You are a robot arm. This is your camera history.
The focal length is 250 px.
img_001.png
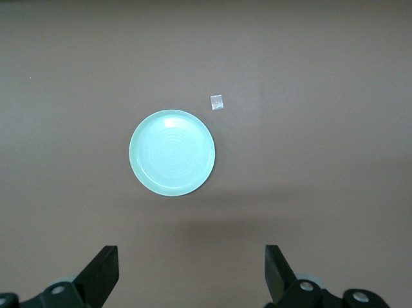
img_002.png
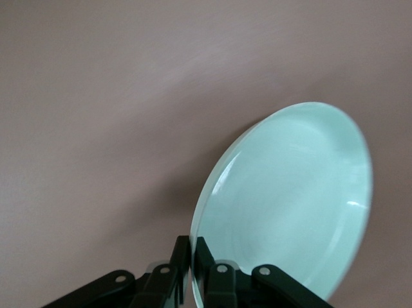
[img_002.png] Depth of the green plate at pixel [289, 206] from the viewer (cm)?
Roughly 19.7cm from the viewpoint.
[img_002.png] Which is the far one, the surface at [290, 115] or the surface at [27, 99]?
The surface at [27, 99] lies farther out.
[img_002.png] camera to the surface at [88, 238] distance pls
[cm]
Close to 24.3cm.
